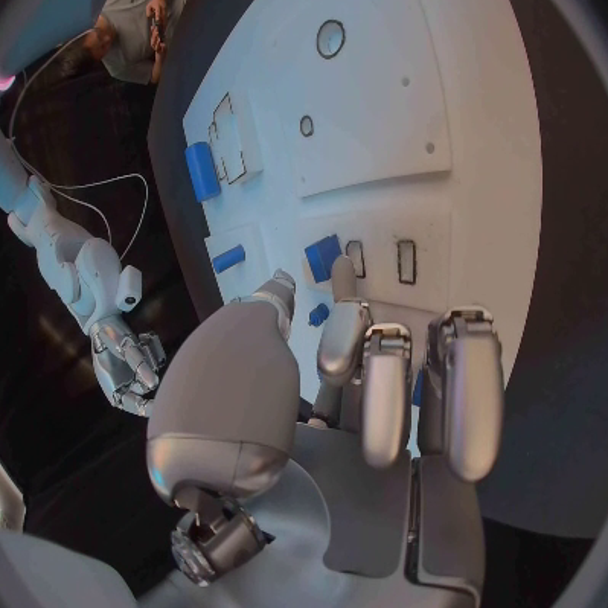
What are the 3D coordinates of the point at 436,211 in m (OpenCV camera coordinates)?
(0.073, -0.041, 0.098)

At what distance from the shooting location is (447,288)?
0.109 meters

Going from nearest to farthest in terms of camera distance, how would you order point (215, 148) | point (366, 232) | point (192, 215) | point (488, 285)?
point (488, 285)
point (366, 232)
point (215, 148)
point (192, 215)

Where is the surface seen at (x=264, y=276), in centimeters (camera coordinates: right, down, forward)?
(-4.4, -2.5, 23.1)

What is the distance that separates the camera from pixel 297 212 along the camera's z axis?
6.84 inches

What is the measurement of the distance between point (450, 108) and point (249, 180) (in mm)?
186

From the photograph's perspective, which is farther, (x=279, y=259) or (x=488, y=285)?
(x=279, y=259)

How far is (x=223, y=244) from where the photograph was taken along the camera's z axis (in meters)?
0.266

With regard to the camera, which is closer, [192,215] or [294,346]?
[294,346]

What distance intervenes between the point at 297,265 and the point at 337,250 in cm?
5.7

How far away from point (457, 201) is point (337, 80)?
9.2 centimetres

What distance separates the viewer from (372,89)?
91mm

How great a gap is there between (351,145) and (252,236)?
0.445 feet

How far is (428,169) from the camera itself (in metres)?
0.091

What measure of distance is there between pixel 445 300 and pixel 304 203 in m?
0.121

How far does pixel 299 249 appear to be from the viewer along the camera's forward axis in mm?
187

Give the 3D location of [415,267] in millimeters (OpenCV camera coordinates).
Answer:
(68, -18, 118)

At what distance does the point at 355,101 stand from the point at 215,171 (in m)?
0.193

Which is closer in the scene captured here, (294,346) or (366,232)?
(366,232)

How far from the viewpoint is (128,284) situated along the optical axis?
10.55 inches

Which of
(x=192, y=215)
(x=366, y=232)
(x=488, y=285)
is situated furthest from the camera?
(x=192, y=215)

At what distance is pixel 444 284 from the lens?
0.109 metres

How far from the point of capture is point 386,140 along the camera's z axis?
99mm
